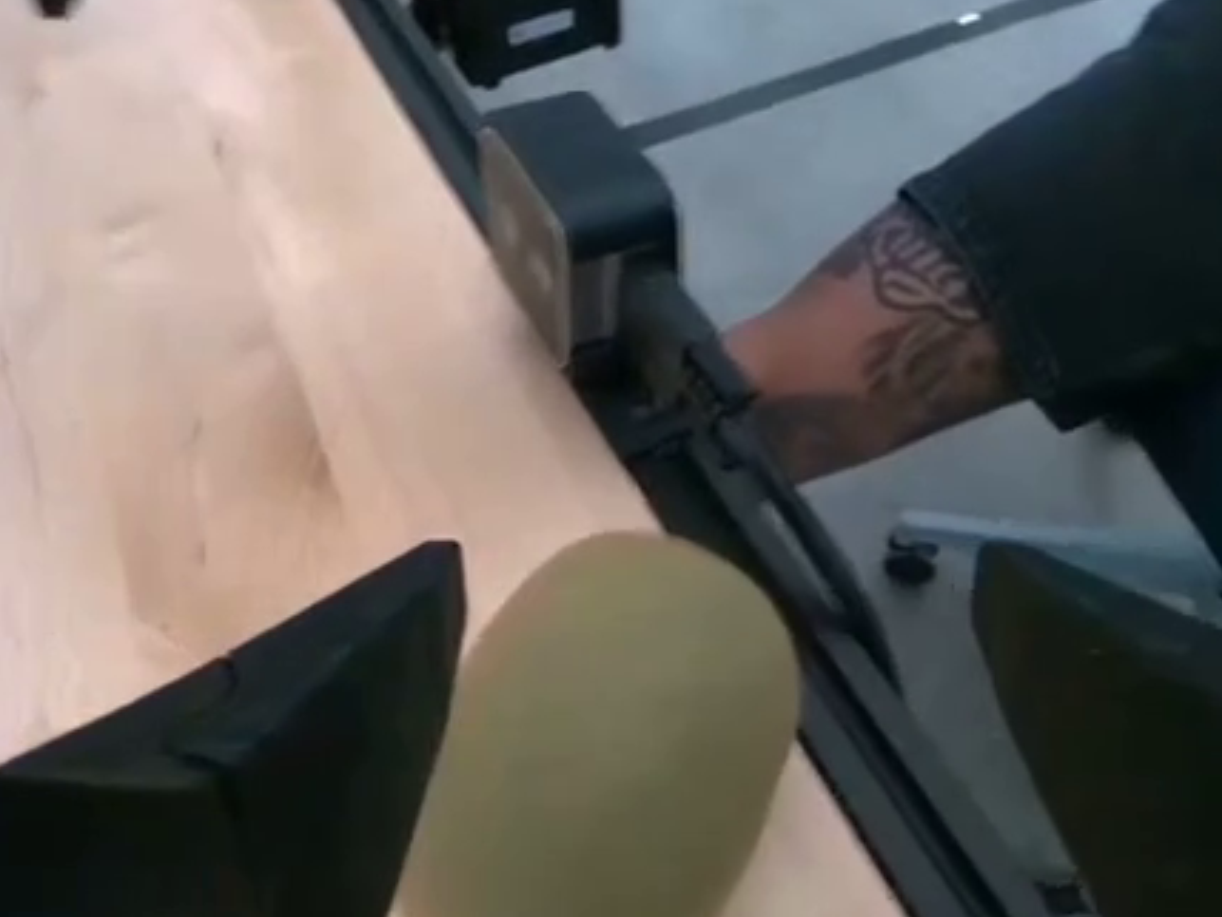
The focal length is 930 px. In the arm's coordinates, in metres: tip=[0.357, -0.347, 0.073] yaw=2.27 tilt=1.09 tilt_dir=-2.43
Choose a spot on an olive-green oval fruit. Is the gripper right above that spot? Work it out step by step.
Olive-green oval fruit: at (625, 710)
Spot straight below the gripper: (721, 699)
Offset right in the picture ~ -0.013 m
Offset up in the picture ~ -0.002 m
Picture right, in the arm's axes = (cos(yaw), sin(yaw)) = (cos(2.27), sin(2.27)) = (-0.644, 0.765)
Picture up, in the arm's axes = (-sin(yaw), cos(yaw)) = (-0.765, -0.644)
Move = offset right * picture right + offset up * picture up = -0.013 * (-0.644, 0.765) + (-0.002) * (-0.765, -0.644) = (0.010, -0.009) m
New position = tip + move = (0.357, -0.347) + (0.010, -0.009) = (0.367, -0.356) m
Length of the move = sqrt(0.010**2 + (-0.009)**2) = 0.013 m
Lined up (within 0.02 m)? 0.013 < 0.02, so yes
